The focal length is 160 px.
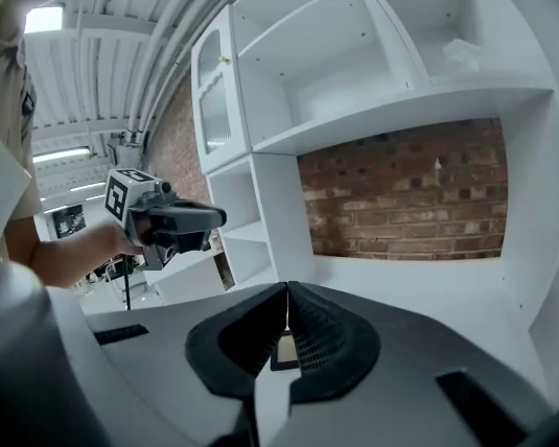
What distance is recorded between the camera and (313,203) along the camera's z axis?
0.684 m

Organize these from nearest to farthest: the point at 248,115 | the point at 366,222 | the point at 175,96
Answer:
1. the point at 248,115
2. the point at 366,222
3. the point at 175,96

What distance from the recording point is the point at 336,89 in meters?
0.398

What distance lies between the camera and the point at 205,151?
1.741ft

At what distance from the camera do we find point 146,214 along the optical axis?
0.188 meters

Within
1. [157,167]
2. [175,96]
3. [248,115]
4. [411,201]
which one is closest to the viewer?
[248,115]

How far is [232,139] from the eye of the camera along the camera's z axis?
0.411 meters

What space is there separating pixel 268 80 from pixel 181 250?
0.593 meters

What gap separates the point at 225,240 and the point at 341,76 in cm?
75.9

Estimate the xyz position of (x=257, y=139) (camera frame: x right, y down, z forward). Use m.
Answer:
(-0.066, -0.242, 0.414)

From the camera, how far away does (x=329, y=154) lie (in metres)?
0.570

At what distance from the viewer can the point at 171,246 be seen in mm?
233

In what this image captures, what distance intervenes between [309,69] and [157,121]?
276.1 cm

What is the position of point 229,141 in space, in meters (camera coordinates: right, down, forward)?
(-0.153, -0.242, 0.423)

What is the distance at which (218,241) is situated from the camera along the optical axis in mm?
1285

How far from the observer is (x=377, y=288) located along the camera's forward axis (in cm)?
48.0

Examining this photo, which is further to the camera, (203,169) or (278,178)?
(203,169)

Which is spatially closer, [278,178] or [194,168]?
[278,178]

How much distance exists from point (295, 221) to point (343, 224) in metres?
0.223

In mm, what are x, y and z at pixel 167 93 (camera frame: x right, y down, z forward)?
(-1444, -1576, 1353)

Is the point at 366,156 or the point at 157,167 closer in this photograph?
the point at 366,156

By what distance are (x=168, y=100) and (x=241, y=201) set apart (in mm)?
2066

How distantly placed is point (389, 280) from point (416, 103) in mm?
548
